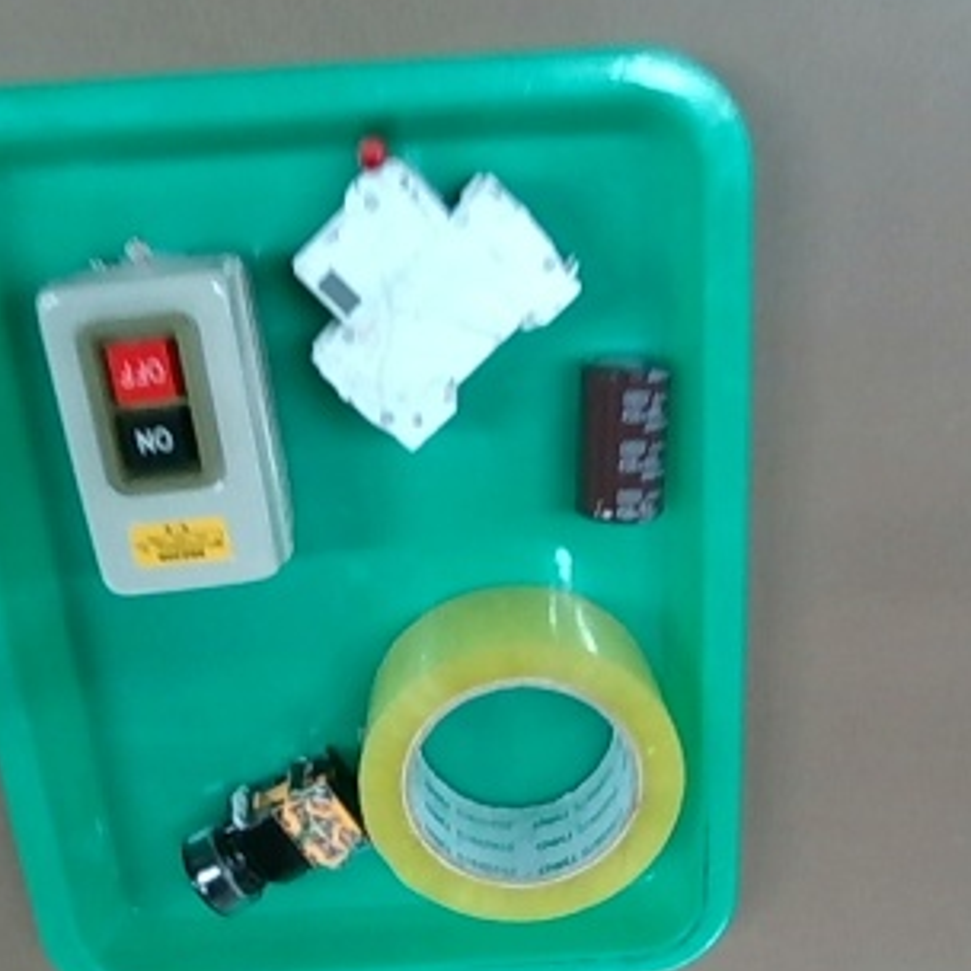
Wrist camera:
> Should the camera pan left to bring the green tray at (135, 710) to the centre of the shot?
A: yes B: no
A: yes
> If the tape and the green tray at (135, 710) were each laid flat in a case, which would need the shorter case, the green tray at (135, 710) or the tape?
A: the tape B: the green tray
A: the tape
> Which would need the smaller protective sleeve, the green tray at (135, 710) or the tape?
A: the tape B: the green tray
A: the tape
